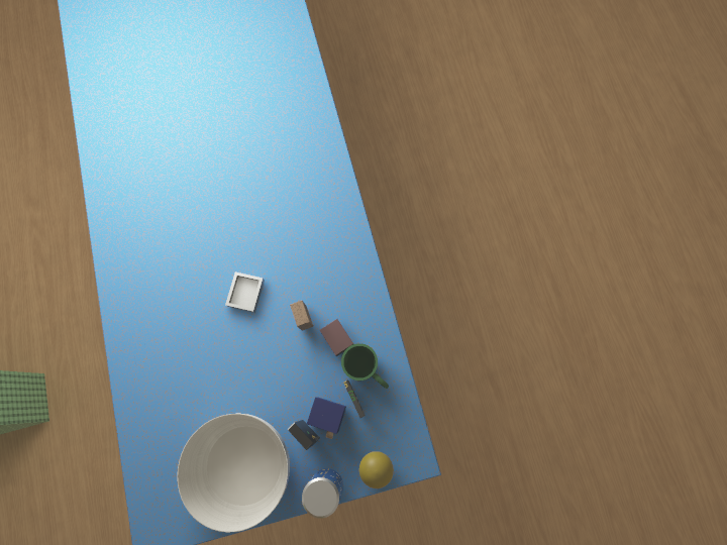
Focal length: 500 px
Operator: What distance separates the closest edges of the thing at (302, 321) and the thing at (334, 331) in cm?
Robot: About 2 centimetres
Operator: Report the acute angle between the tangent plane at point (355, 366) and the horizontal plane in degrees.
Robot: About 1°
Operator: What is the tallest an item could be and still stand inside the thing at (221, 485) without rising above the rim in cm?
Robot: About 8 centimetres
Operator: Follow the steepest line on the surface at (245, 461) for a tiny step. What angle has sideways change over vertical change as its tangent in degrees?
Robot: About 90°
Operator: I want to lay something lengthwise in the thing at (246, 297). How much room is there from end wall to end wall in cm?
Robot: About 6 centimetres
